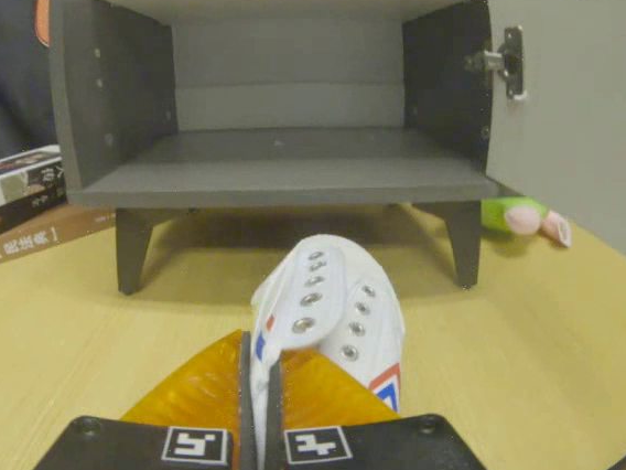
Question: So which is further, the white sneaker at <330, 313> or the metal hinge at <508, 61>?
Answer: the metal hinge

